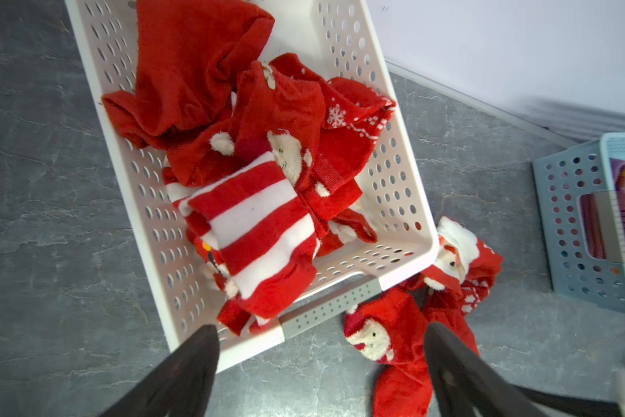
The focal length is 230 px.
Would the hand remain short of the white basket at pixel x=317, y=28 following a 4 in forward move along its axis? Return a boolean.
true

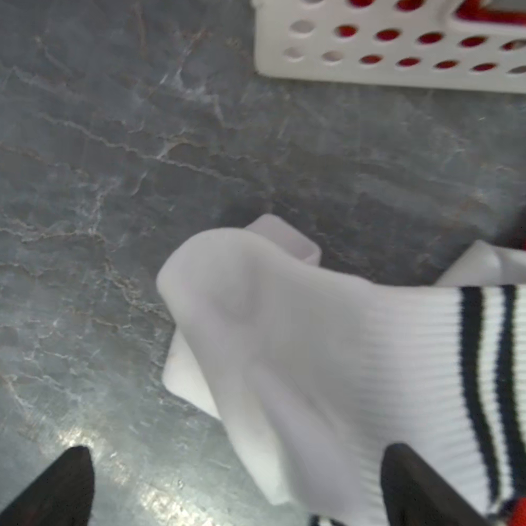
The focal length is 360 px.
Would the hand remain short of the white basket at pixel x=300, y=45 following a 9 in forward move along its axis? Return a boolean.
false

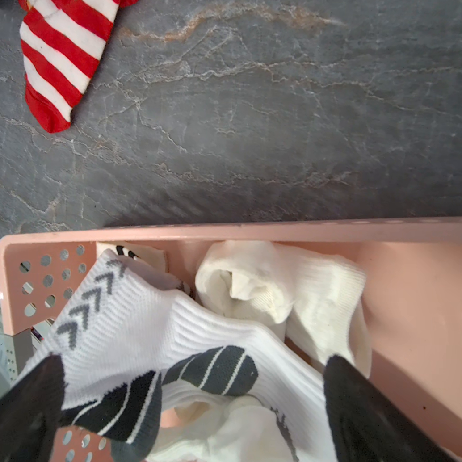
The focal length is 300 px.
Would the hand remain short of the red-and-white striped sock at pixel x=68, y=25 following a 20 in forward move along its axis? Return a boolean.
false

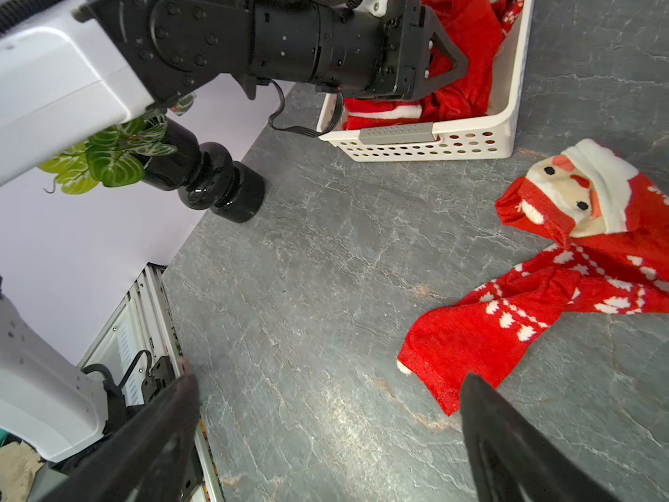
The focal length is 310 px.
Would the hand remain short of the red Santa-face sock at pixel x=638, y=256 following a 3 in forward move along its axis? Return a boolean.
true

